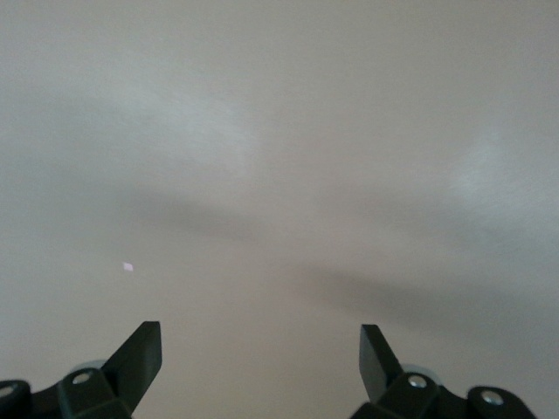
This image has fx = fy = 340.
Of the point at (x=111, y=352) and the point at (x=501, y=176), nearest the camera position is the point at (x=501, y=176).
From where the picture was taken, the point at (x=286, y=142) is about 32.3 cm away.
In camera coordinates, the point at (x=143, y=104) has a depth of 33.3 cm.
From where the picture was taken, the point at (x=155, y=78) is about 32.8 cm away.
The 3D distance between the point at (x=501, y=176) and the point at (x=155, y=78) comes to 33.8 cm.
